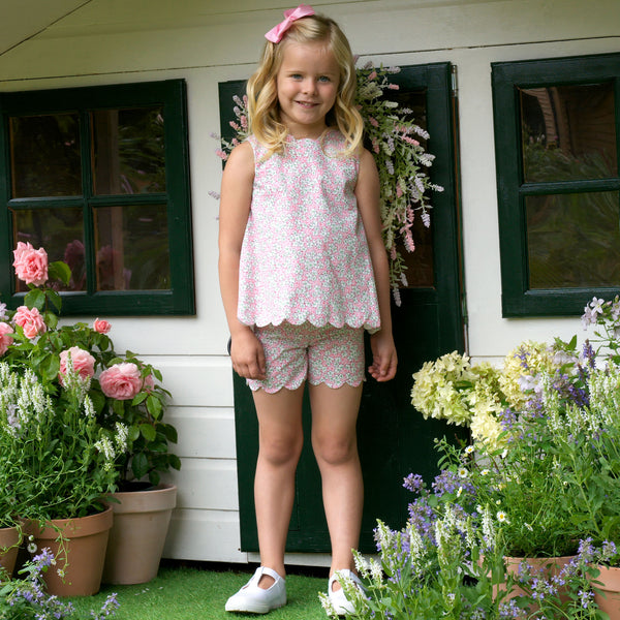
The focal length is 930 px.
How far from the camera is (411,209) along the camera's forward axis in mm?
3316

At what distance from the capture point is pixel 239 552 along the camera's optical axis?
361cm

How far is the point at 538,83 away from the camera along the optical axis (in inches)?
127

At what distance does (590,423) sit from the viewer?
94.3 inches

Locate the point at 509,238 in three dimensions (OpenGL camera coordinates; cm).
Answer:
(71, 26, -330)

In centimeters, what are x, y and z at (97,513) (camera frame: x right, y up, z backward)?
(-74, -70, -321)

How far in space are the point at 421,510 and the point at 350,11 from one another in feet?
6.00

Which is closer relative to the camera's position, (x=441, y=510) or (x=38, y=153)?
(x=441, y=510)

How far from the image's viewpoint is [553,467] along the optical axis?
244 cm

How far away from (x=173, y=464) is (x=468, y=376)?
3.91 feet

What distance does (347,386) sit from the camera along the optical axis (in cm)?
298

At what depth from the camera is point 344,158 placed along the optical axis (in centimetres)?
296

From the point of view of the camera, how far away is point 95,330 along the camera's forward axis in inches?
139

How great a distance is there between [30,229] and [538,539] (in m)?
2.42

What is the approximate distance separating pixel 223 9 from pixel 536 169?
4.34 ft

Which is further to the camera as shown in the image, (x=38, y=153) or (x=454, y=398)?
(x=38, y=153)

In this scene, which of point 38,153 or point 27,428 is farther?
point 38,153

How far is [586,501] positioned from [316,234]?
44.4 inches

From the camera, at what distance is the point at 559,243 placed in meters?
3.30

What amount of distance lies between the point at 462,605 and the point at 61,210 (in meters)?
2.39

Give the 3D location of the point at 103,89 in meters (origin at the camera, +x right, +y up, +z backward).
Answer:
(-0.81, 0.86, -3.63)
